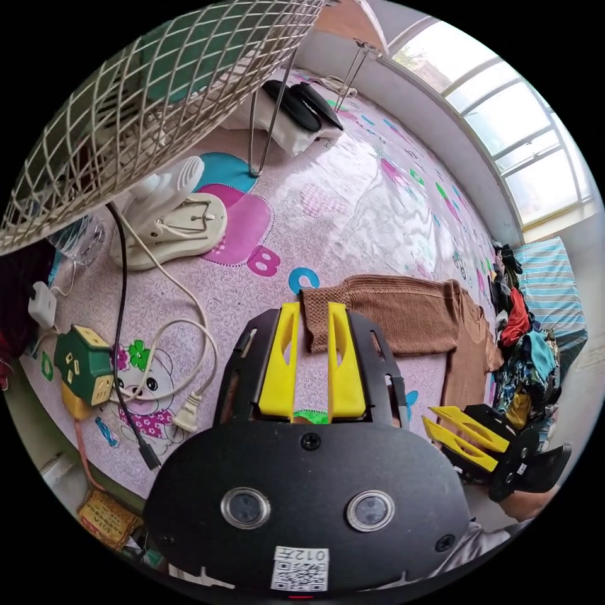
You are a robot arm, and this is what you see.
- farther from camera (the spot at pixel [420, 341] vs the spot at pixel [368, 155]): the spot at pixel [368, 155]
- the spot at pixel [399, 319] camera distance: 290 mm
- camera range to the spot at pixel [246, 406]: 61 mm
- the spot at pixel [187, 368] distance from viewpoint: 166 mm
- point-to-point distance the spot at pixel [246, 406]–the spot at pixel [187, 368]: 154 mm
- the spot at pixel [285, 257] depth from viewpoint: 236 mm
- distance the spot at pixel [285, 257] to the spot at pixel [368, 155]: 482 mm
